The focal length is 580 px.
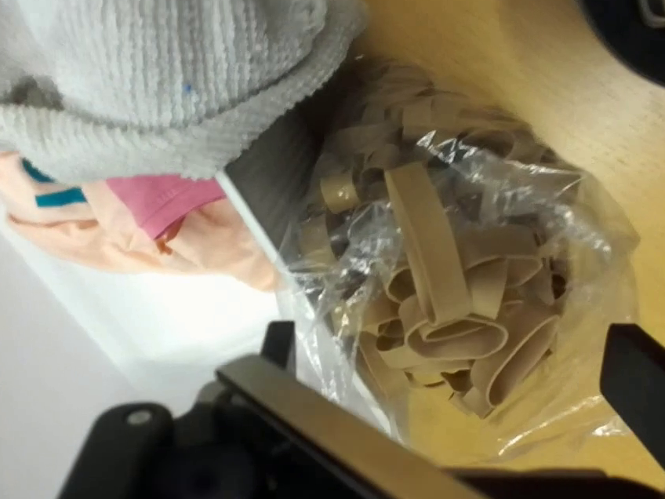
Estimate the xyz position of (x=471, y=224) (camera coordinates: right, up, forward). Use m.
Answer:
(0.050, 0.009, 0.207)

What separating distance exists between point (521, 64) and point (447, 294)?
0.224 metres

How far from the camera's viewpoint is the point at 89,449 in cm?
9.5

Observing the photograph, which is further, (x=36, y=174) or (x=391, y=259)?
(x=36, y=174)

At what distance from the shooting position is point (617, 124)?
362 mm

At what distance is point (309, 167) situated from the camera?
34.4cm

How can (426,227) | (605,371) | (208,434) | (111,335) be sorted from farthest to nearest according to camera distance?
(111,335), (426,227), (605,371), (208,434)

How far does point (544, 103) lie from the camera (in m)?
0.364

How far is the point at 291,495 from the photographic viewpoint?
3.69 inches

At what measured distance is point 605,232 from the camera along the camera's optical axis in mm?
197

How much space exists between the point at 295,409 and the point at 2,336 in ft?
1.348

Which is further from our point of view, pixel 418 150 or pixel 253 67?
pixel 418 150

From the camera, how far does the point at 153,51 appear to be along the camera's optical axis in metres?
0.215

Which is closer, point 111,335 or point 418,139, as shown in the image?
point 418,139

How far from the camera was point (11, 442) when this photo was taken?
1.345 ft

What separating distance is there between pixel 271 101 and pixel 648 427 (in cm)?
17.4

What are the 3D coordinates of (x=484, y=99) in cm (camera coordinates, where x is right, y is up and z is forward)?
(9.7, 9.6, 36.9)

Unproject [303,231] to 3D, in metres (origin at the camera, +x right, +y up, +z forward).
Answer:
(-0.012, 0.008, 0.248)

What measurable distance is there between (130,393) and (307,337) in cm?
33.3

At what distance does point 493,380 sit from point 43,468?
1.150 feet

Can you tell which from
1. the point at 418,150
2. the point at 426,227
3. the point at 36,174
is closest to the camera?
the point at 426,227

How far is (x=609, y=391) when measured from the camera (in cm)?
15.6

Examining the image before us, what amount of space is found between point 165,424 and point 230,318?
0.373 metres
